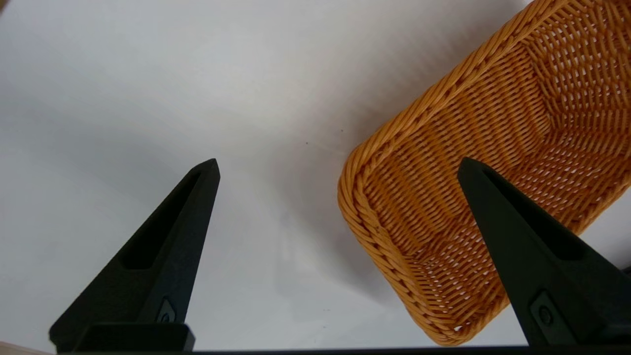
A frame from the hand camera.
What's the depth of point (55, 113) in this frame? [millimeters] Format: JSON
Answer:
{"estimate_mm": 207}
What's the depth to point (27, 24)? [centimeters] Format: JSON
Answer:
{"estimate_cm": 19.4}
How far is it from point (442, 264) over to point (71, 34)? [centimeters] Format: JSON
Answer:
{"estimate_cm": 34.4}
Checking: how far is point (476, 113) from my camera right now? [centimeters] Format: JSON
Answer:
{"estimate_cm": 30.9}
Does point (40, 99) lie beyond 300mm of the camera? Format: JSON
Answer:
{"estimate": false}
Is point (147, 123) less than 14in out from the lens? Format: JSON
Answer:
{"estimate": true}
